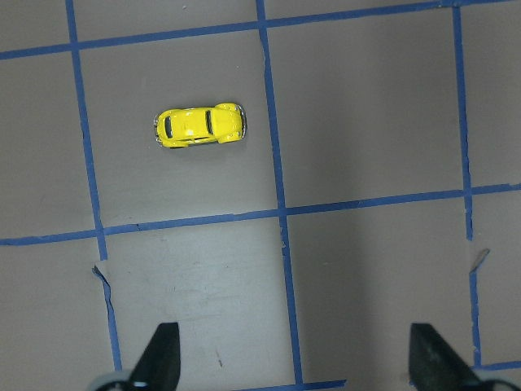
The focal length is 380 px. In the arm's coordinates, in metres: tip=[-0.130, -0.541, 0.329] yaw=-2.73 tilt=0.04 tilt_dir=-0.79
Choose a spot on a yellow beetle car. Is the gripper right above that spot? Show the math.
Yellow beetle car: at (181, 128)
Where the gripper would land: (276, 223)
Offset right in the image ~ -0.114 m
Offset up in the image ~ 0.121 m
Image right, in the arm's axes = (cos(yaw), sin(yaw)) = (cos(-2.73), sin(-2.73)) = (-0.916, -0.400)
Image up, in the arm's axes = (-sin(yaw), cos(yaw)) = (0.400, -0.916)
Move = offset right * image right + offset up * image up = -0.114 * (-0.916, -0.400) + 0.121 * (0.400, -0.916) = (0.153, -0.065) m
Goal = tip + move = (-0.130, -0.541) + (0.153, -0.065) = (0.023, -0.606) m
Distance to move = sqrt(0.153**2 + (-0.065)**2) = 0.166 m
Lined up (within 0.02 m)? 0.166 >= 0.02, so no
